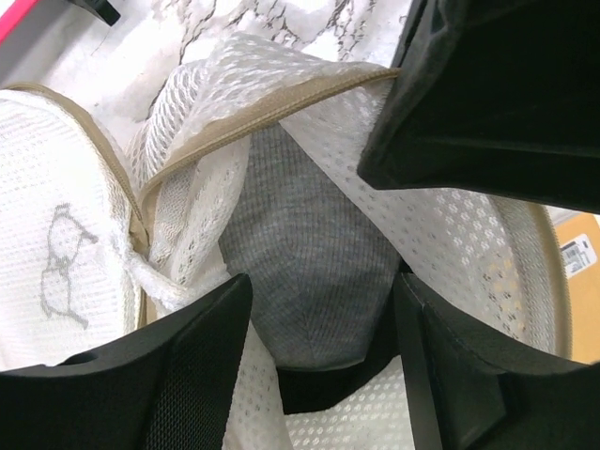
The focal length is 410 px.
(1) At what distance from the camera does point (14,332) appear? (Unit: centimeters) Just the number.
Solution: 22.1
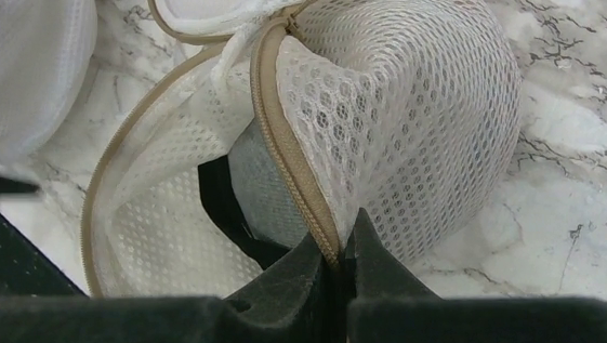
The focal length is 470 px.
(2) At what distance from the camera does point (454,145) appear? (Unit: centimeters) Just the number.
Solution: 17.2
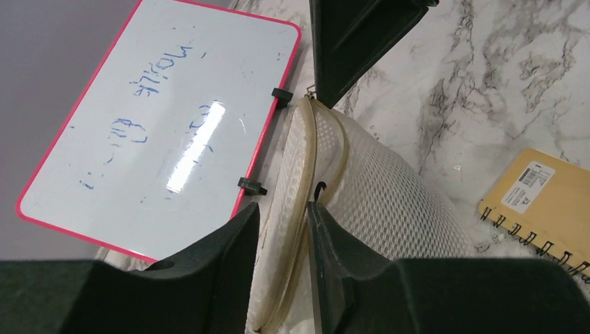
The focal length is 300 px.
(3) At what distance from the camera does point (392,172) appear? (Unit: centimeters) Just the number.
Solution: 19.1
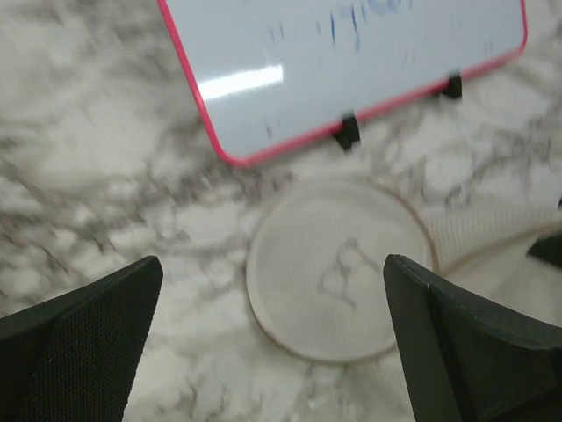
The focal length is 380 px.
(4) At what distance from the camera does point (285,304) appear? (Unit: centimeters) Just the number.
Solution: 34.5
